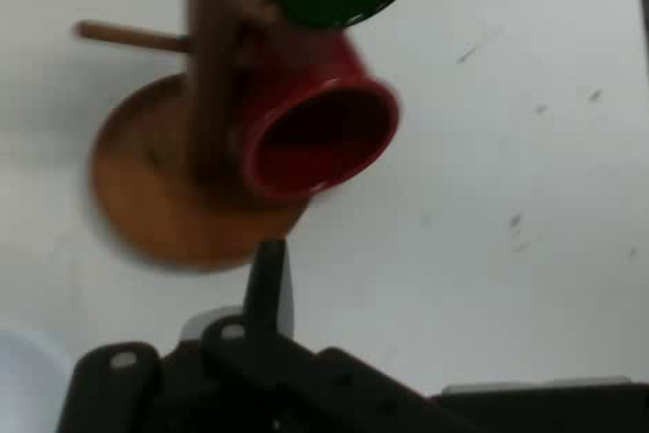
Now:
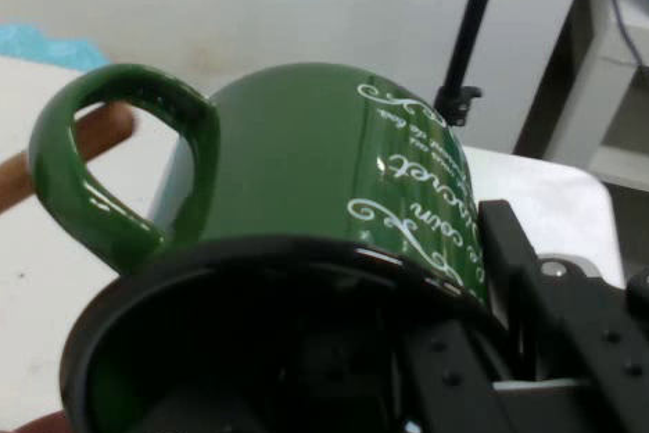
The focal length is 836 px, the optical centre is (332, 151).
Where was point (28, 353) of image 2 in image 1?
hidden
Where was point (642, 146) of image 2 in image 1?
out of view
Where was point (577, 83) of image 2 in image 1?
out of view
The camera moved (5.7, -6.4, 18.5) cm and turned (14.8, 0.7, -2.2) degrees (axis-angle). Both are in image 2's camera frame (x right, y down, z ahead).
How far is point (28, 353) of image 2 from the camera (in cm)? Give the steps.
Match in image 1: hidden, so can't triangulate
Depth ≈ 46.5 cm
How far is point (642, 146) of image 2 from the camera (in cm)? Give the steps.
Match in image 1: out of view, so can't triangulate
Depth ≈ 119.8 cm
